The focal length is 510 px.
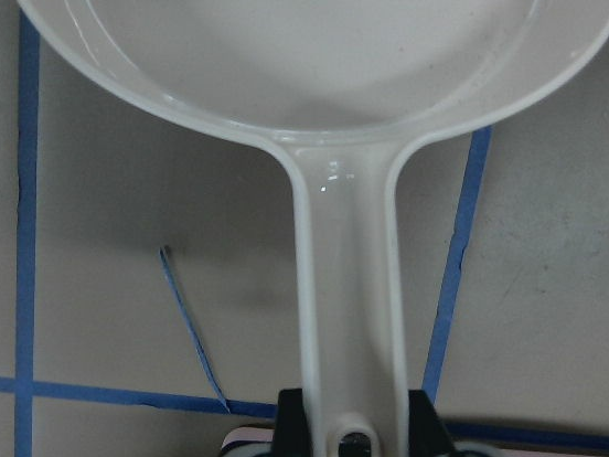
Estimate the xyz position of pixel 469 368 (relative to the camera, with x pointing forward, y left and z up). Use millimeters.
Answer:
(305, -99, -84)

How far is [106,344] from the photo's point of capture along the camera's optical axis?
0.294 m

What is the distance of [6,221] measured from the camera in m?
0.278

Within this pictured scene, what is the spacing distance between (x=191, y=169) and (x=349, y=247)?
0.149 m

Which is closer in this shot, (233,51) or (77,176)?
(233,51)

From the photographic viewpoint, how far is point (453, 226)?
0.287 metres

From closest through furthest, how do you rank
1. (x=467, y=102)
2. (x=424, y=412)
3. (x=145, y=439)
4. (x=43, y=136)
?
(x=424, y=412) → (x=467, y=102) → (x=43, y=136) → (x=145, y=439)

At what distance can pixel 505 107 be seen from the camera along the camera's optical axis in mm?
174

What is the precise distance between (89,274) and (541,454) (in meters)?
0.291

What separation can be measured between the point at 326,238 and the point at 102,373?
0.681 feet

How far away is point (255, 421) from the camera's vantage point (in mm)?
306

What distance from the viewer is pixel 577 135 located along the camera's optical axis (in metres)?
0.279

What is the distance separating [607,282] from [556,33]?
17.1 centimetres

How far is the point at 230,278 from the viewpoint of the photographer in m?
0.289

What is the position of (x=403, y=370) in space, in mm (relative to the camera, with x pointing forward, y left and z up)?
(144, -28, -40)

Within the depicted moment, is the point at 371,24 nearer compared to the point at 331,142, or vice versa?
the point at 331,142

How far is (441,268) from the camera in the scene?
11.49 inches

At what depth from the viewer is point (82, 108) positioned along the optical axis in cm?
26.8

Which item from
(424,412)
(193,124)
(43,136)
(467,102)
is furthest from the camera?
(43,136)

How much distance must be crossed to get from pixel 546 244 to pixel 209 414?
0.221 meters

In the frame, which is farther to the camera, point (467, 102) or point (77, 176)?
point (77, 176)

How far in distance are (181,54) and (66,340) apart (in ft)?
0.600

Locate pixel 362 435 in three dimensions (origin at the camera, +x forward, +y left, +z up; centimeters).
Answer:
(14.2, -1.6, -5.8)
